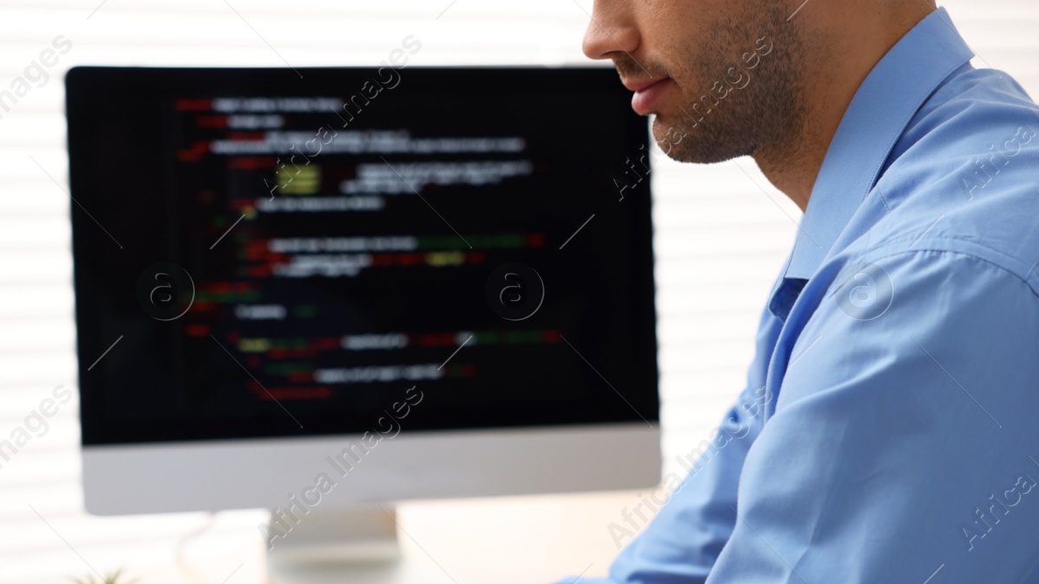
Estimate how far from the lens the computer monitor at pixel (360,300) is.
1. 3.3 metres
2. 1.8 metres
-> 2
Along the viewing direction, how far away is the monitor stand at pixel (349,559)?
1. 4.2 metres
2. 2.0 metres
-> 2
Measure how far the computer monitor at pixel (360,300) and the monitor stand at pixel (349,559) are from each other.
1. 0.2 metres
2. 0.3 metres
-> 2
